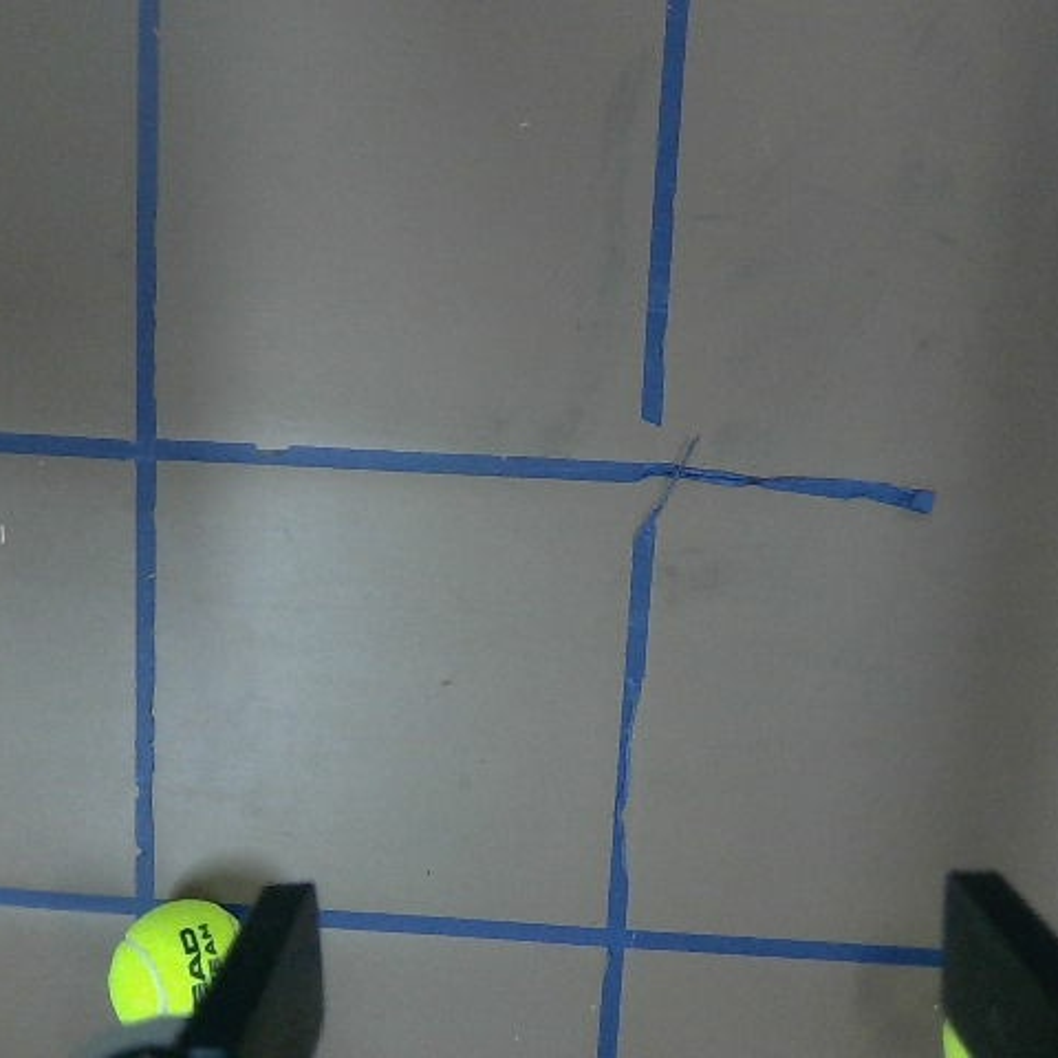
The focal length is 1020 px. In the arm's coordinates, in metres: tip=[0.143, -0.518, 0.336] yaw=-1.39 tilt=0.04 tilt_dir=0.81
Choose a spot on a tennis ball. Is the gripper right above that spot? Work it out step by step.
Tennis ball: at (170, 953)
Going straight down, the gripper lands at: (594, 597)
Offset right in the image ≈ -0.199 m
Offset up in the image ≈ -0.155 m
Image right, in the arm's axes = (cos(yaw), sin(yaw)) = (cos(-1.39), sin(-1.39)) = (0.180, -0.984)
Image up, in the arm's axes = (-sin(yaw), cos(yaw)) = (0.984, 0.180)
Move = offset right · image right + offset up · image up = -0.199 · (0.180, -0.984) + (-0.155) · (0.984, 0.180) = (-0.188, 0.168) m
New position = tip + move = (0.143, -0.518) + (-0.188, 0.168) = (-0.045, -0.350) m
Length of the move = √((-0.188)² + 0.168²) = 0.252 m
Lined up (within 0.02 m)? 0.252 ≥ 0.02, so no
